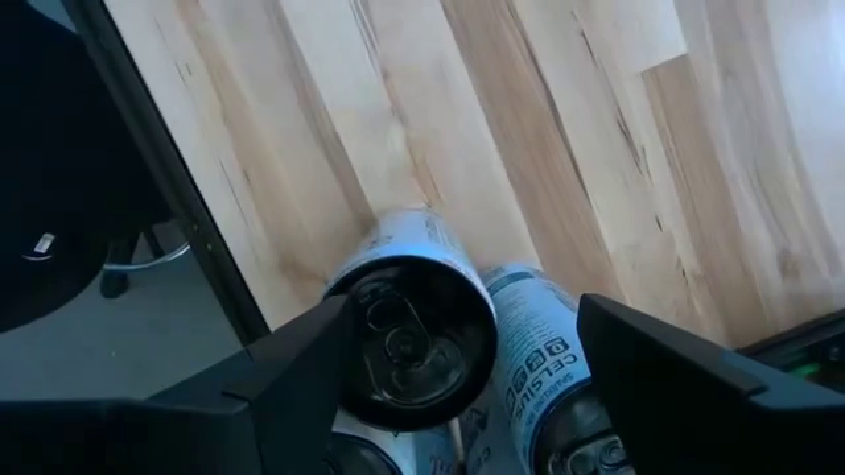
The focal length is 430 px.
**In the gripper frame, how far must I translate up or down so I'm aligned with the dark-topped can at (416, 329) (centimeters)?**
down by 1.2 centimeters

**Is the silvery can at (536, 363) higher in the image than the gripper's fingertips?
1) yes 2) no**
2)

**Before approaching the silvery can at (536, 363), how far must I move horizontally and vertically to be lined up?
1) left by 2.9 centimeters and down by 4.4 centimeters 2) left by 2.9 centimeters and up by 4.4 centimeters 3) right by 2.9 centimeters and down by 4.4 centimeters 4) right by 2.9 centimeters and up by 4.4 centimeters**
3)

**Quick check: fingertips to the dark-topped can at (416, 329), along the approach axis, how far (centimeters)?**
1.0 centimeters

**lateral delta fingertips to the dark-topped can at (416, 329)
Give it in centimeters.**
left by 1.4 centimeters

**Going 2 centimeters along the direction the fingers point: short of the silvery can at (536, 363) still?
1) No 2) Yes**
2)

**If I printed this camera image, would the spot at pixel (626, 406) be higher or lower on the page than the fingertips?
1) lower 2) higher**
1)

